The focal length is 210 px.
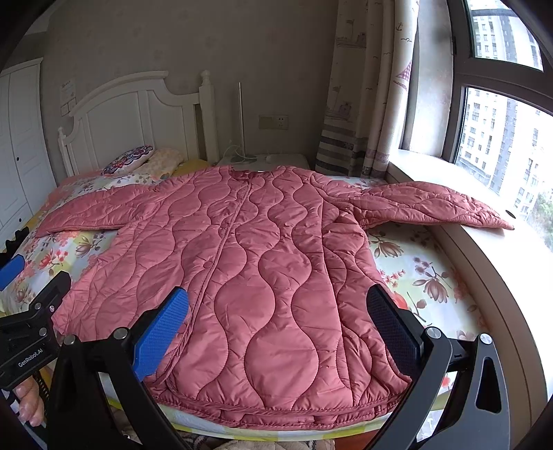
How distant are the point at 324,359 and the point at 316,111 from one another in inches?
51.14

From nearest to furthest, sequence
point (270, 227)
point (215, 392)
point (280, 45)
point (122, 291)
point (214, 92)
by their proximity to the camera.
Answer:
point (215, 392), point (122, 291), point (270, 227), point (280, 45), point (214, 92)

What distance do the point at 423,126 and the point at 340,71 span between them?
45.7cm

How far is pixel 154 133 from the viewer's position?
113.9 centimetres

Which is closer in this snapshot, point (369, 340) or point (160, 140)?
point (369, 340)

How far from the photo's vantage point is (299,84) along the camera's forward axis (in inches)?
41.38

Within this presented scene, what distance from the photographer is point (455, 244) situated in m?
0.338

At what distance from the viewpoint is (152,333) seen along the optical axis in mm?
67

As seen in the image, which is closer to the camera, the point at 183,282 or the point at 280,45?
the point at 183,282

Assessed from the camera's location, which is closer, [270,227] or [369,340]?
[369,340]

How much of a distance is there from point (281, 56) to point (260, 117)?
414mm

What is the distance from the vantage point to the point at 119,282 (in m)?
0.250

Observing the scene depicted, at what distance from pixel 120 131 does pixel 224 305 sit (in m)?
1.570

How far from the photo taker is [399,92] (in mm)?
457

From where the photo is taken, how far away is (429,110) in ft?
2.132

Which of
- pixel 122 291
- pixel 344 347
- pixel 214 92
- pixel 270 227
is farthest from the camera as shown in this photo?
pixel 214 92

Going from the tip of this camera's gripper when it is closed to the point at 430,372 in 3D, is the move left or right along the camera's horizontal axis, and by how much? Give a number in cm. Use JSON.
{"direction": "right", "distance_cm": 4.6}

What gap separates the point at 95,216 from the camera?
388mm

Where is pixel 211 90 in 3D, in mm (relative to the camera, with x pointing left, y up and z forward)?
(387, 809, 1016)

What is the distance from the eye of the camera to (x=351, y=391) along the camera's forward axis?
0.148m

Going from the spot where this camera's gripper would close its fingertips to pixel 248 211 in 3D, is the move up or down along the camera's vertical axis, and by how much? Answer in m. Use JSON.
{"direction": "up", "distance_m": 0.070}

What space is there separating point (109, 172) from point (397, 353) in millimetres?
1326

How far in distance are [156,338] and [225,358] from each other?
134 millimetres

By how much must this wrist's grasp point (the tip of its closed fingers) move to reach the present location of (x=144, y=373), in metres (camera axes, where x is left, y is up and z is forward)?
(0.049, -0.016, -0.076)

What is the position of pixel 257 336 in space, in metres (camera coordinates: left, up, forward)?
(0.021, -0.110, 0.197)

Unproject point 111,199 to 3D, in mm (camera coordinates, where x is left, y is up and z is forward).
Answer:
(446, 80, 443)

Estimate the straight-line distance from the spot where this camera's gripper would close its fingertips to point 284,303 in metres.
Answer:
0.112
